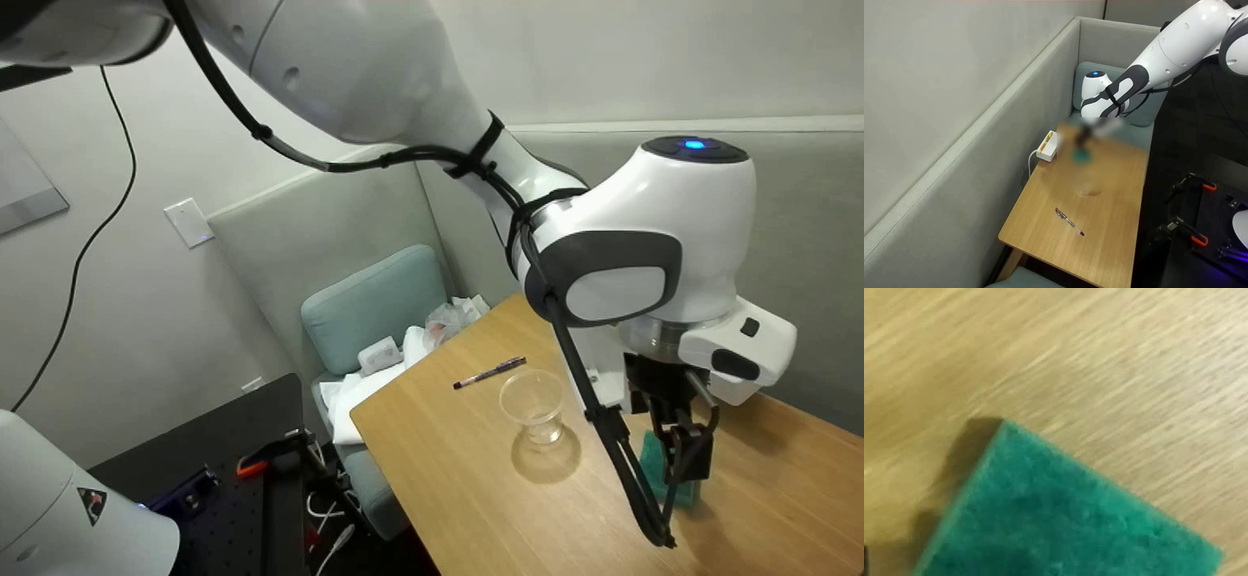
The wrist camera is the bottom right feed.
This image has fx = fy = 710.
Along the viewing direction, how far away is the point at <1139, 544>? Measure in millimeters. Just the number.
234
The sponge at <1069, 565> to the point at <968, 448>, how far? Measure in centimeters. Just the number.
5.0
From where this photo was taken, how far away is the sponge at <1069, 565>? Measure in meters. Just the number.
0.229
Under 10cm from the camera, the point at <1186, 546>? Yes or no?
no
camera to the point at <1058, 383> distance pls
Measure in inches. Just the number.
9.4
